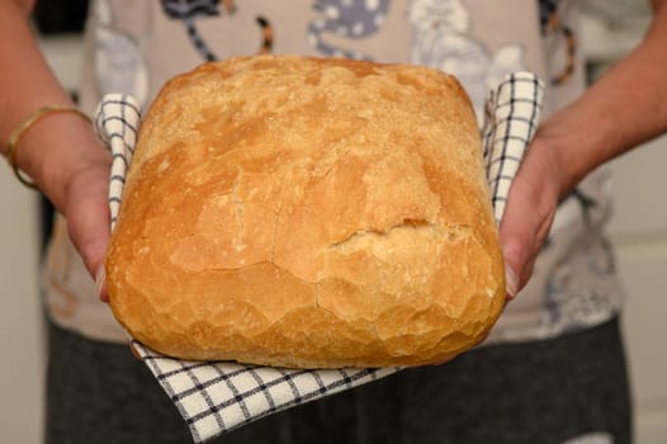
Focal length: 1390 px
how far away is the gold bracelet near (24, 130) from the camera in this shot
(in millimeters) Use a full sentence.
The gold bracelet near (24, 130) is at a depth of 1032 millimeters.
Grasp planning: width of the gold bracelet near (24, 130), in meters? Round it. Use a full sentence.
The width of the gold bracelet near (24, 130) is 0.06 meters.
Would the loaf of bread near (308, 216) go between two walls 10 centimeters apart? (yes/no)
no
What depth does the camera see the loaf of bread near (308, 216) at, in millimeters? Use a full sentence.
The loaf of bread near (308, 216) lies at roughly 833 millimeters from the camera.
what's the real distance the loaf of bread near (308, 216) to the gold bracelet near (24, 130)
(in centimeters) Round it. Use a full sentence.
The distance of the loaf of bread near (308, 216) from the gold bracelet near (24, 130) is about 30 centimeters.
